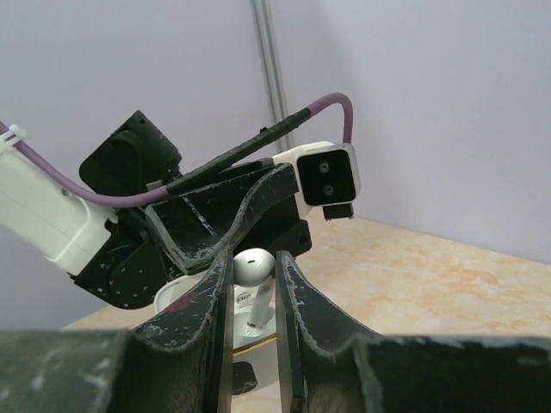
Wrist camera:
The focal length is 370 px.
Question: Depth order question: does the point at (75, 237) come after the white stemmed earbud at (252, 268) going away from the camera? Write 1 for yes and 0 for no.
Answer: 1

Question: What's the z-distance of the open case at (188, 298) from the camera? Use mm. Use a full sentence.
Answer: The open case at (188, 298) has a depth from the camera of 96 millimetres.

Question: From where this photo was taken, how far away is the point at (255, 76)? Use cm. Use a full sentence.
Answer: Measured from the camera, the point at (255, 76) is 86.3 centimetres away.

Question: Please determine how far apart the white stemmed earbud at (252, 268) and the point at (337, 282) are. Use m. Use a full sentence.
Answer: The 3D distance between the white stemmed earbud at (252, 268) and the point at (337, 282) comes to 0.505 metres.

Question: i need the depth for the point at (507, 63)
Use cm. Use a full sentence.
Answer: From the lens, the point at (507, 63) is about 51.9 centimetres away.

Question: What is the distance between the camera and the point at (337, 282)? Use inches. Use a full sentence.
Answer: The range from the camera to the point at (337, 282) is 24.4 inches.

